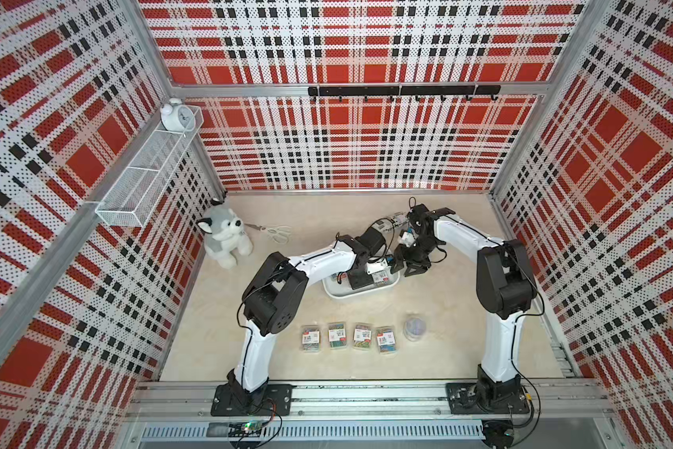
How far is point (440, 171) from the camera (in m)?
1.23
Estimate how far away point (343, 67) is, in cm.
87.7
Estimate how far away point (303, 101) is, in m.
0.97
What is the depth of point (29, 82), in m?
0.52
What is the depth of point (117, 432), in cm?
71.0
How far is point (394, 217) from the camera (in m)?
1.11
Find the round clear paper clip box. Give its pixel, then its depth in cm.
(415, 326), 84.6 cm
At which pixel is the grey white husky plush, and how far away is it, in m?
(227, 240), 0.936 m
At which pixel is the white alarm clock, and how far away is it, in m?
(175, 116), 0.810 m
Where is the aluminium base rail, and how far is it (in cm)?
(377, 398), 76.1 cm
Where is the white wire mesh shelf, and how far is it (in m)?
(131, 199), 0.698 m
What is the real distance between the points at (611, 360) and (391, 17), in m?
1.06
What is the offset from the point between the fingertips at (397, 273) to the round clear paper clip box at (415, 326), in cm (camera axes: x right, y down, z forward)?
3.5, 13.5, -9.2
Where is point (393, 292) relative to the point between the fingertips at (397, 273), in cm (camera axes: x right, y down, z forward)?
-1.4, 6.2, 0.9
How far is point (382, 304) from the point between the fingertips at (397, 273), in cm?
10.9
